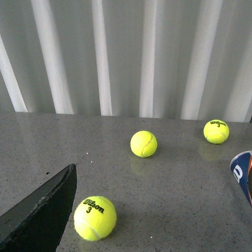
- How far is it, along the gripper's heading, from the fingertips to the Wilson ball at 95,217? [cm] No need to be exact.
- The Wilson ball at 95,217: 13 centimeters.
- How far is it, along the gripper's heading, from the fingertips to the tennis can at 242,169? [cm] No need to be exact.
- The tennis can at 242,169: 22 centimeters.
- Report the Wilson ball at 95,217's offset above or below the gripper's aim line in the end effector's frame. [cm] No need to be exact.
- Shift 20 centimeters down to line up.
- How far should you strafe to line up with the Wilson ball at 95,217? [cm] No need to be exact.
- Maybe 8 centimeters to the left.
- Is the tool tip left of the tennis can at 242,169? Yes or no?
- yes
